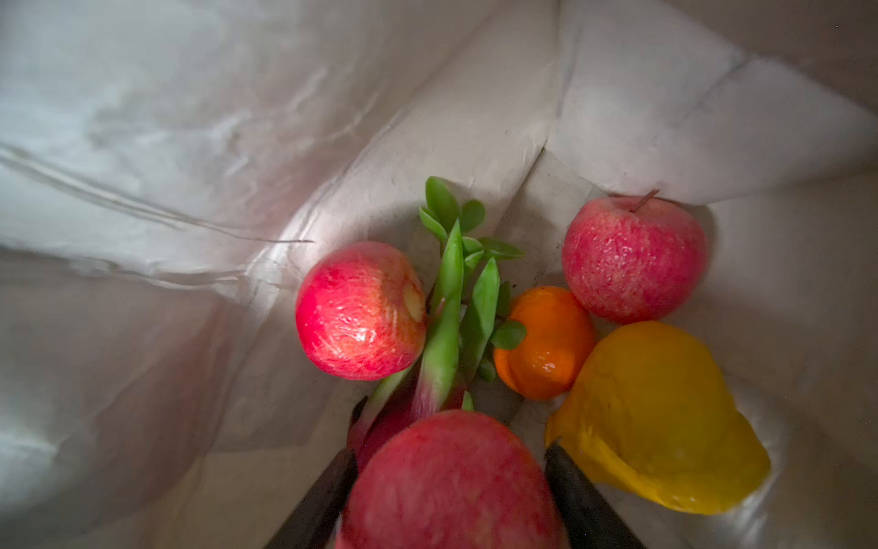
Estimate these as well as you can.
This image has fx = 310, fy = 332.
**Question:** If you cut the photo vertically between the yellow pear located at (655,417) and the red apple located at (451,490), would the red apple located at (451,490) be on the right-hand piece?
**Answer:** No

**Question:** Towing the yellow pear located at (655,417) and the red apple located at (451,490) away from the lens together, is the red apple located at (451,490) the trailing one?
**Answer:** Yes

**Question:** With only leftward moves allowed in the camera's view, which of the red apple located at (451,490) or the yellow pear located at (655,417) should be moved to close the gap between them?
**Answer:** The yellow pear

